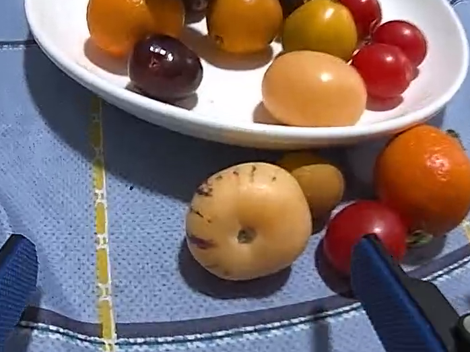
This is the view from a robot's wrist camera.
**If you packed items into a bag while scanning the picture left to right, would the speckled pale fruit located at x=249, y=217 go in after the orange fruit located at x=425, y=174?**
no

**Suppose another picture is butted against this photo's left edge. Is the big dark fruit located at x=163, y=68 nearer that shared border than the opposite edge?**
yes

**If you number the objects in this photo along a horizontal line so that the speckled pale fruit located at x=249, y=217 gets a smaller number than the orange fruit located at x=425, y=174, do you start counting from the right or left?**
left

